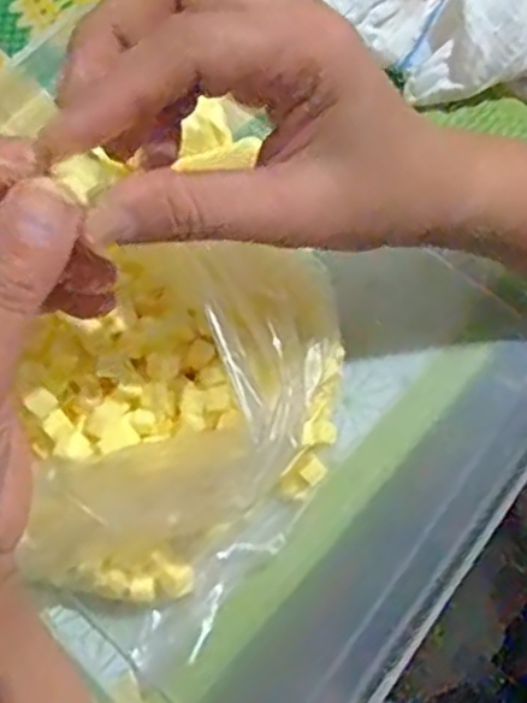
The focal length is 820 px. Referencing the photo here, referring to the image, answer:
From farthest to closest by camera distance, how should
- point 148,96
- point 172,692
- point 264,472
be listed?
point 172,692, point 264,472, point 148,96

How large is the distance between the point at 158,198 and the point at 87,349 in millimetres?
108

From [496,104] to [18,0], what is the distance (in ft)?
0.880

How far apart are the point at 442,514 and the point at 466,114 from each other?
0.193 meters

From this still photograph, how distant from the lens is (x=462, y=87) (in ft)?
1.241

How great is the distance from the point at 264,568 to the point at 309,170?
0.596 ft

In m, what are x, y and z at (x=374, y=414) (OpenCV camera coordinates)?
(0.049, 0.026, 0.358)

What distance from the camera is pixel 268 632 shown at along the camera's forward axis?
0.346 meters

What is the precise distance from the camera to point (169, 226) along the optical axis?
0.227 m

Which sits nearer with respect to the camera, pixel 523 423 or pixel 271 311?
pixel 271 311

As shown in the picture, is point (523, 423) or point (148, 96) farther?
point (523, 423)

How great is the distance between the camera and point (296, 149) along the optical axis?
23.0cm

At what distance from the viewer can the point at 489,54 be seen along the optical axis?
367mm

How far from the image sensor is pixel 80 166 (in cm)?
21.2

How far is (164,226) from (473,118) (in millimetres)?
230

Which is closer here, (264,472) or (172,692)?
(264,472)

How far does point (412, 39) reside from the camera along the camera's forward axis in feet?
1.275

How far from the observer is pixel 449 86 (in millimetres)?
381

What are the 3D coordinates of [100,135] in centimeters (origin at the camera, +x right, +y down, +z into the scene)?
(-4.1, -5.5, 20.7)

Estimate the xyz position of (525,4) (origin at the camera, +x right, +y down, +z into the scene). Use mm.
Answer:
(125, -165, 359)

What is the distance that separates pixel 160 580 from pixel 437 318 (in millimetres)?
156

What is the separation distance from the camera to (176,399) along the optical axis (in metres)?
0.327

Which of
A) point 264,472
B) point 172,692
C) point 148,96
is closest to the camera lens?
point 148,96
